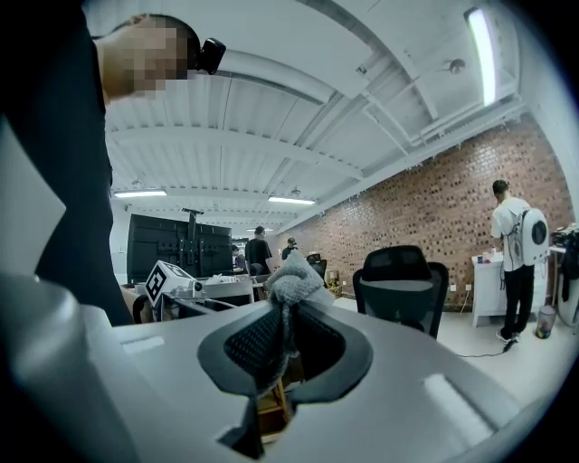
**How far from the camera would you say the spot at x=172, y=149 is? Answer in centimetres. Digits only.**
151.9

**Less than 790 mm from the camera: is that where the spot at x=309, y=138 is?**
No

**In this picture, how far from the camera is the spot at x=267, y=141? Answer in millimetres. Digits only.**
1781

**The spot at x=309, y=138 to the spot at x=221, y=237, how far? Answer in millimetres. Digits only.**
1923

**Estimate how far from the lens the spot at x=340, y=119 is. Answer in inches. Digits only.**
58.2

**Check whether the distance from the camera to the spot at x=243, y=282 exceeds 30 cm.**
Yes

